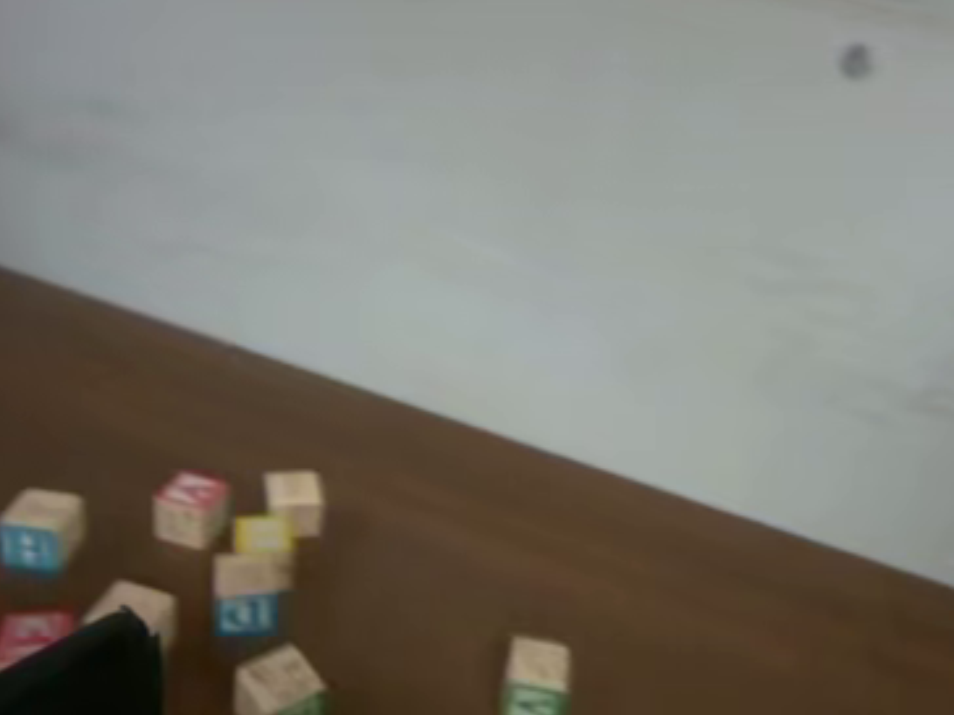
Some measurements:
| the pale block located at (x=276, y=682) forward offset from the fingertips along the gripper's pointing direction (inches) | 8.8 |
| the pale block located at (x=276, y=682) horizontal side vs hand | left |
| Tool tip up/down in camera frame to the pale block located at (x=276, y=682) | down |
